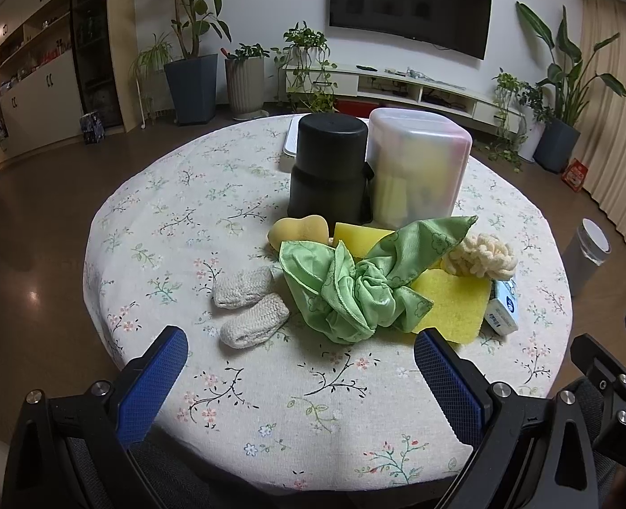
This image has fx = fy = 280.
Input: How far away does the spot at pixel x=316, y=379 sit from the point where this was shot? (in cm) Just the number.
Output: 18.5
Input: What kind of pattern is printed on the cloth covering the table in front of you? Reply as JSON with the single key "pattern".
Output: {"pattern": "floral"}
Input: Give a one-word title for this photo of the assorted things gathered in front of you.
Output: Clutter
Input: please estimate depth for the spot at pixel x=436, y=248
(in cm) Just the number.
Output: 17.3
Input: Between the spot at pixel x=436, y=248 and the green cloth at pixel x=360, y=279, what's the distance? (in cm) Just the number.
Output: 5.6
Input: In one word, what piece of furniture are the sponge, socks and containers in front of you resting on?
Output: Table
